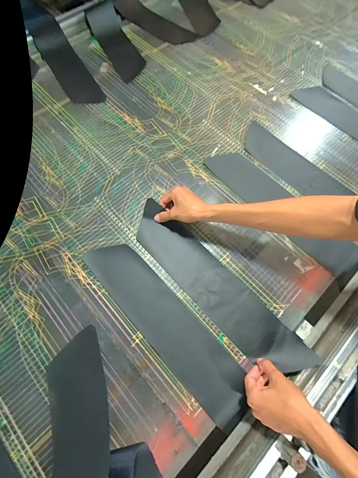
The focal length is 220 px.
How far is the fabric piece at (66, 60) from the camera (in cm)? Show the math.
Endpoints: (41, 21), (95, 103)
True size: about 32.3 cm
Size in the image = sqrt((95 - 41)^2 + (103 - 21)^2) = 98 px
Distance = focal length * true size / size in the image = 220 * 32.3 / 98 = 72.5 cm
